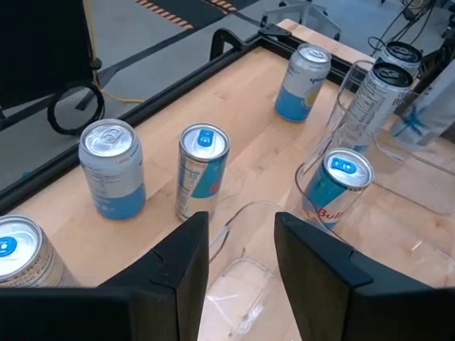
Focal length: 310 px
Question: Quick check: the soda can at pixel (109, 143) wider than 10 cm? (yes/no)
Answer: No.

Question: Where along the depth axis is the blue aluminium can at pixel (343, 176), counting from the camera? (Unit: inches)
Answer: 12.0 in.

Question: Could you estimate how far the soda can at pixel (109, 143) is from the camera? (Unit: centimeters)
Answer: 31.2 cm.

